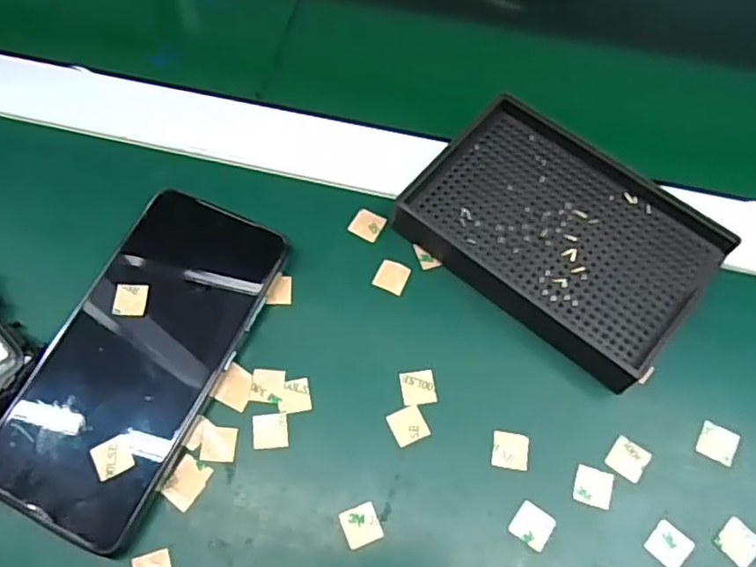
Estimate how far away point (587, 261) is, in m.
0.302
